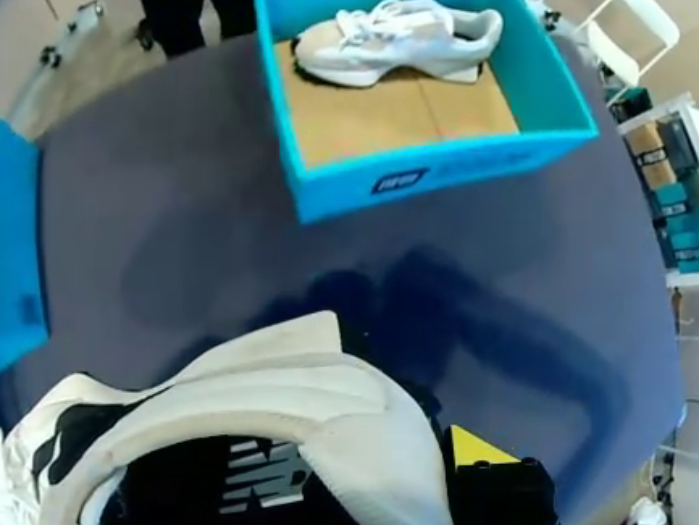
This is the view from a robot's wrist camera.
[request] For this image, is the point at (656, 79) less than 30 inches away from the camera?
[reply] No.
[request] What is the depth value of the point at (464, 94) in inches? Answer in a sentence.
[reply] The distance from the camera to the point at (464, 94) is 18.1 inches.
[request] How do the point at (234, 325) and the point at (693, 222) compare, which is closer to the camera? Answer in a sentence.
[reply] Of the point at (234, 325) and the point at (693, 222), the camera is closer to the point at (234, 325).
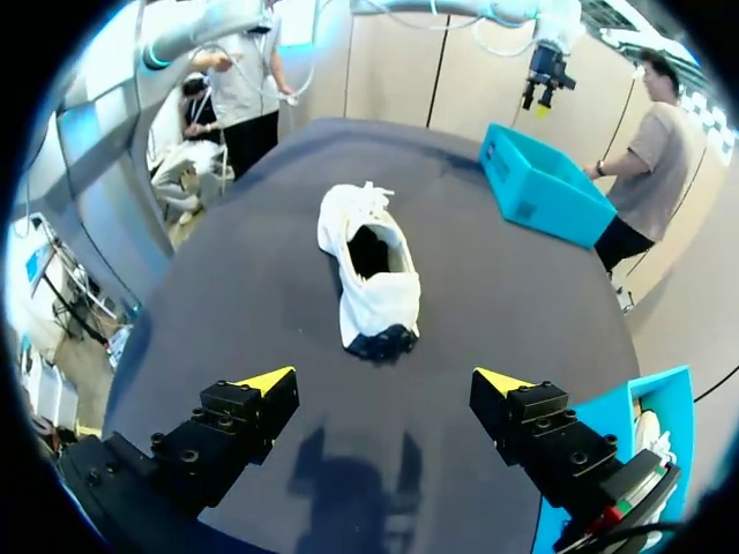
[request] For this image, is the point at (348, 229) less than 7 inches away from the camera?
[reply] No.
[request] What is the depth value of the point at (501, 429) in inches? Answer in a sentence.
[reply] The distance from the camera to the point at (501, 429) is 3.0 inches.
[request] How do the point at (210, 216) and the point at (275, 455) compare, which is closer to the camera? Answer in a sentence.
[reply] Of the point at (210, 216) and the point at (275, 455), the camera is closer to the point at (275, 455).
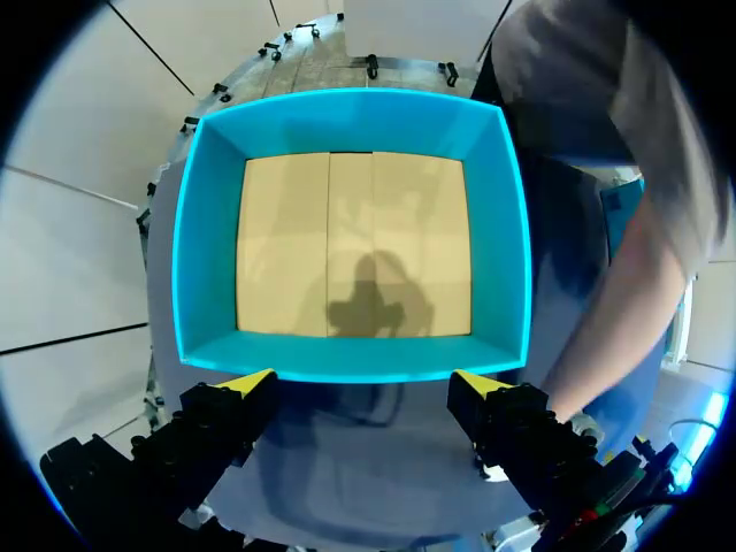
[request] For this image, is the point at (335, 82) less than 20 inches away from the camera?
[reply] No.
[request] What is the depth value of the point at (426, 116) in inches? Answer in a sentence.
[reply] The distance from the camera to the point at (426, 116) is 9.5 inches.
[request] How do the point at (404, 219) and the point at (487, 106) compare, which is closer to the camera? Answer in a sentence.
[reply] Of the point at (404, 219) and the point at (487, 106), the camera is closer to the point at (487, 106).
